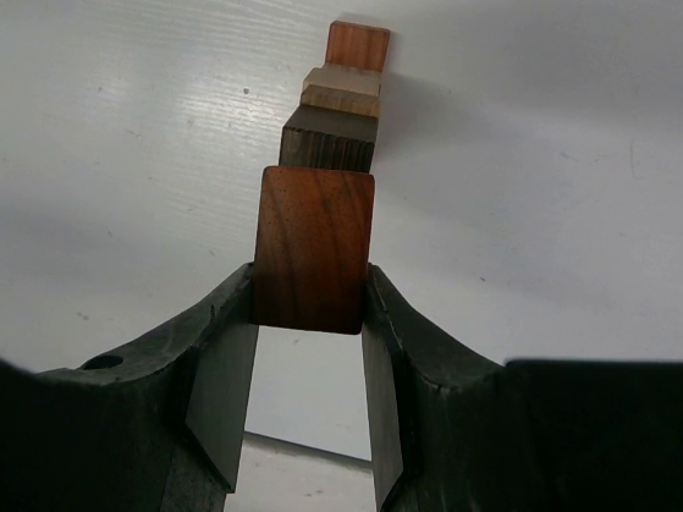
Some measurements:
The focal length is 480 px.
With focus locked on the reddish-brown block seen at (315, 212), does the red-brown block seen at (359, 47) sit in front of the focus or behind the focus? behind the focus
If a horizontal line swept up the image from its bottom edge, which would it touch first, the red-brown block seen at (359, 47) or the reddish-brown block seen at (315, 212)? the reddish-brown block
